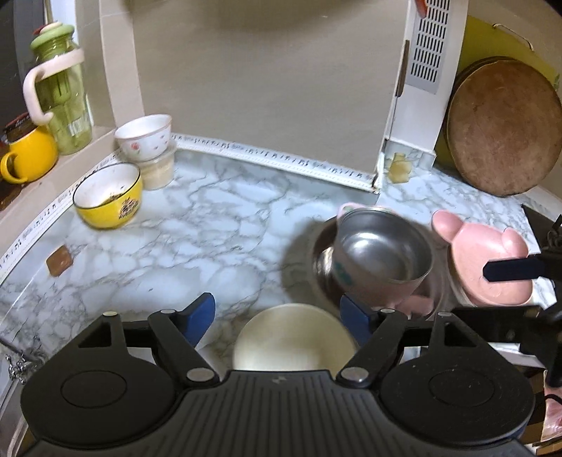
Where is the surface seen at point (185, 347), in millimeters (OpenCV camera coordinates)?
(-28, 35, 72)

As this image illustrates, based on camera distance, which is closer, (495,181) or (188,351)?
(188,351)

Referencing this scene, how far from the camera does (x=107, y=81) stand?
13.80 inches

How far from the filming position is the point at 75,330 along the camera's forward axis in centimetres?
25.7

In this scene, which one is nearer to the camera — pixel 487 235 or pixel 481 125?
pixel 487 235

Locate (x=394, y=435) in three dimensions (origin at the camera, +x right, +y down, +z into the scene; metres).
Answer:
(0.023, 0.039, 0.036)

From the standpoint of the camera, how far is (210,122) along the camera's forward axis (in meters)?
0.440

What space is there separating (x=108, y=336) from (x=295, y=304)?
0.195m

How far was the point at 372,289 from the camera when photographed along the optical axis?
256 millimetres

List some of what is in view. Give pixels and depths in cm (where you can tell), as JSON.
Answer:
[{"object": "cream bowl", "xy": [293, 338], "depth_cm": 24.8}, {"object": "yellow bowl", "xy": [109, 197]}, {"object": "marble table", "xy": [211, 225], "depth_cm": 40.8}]

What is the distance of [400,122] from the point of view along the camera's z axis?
525 mm

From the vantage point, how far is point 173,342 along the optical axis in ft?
0.241

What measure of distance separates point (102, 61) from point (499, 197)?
39.17 inches

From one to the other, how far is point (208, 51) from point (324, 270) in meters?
0.381

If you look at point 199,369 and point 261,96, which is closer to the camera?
point 199,369

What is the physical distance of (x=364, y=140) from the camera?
0.365 meters

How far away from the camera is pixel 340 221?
0.298 m

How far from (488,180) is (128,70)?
0.874 meters
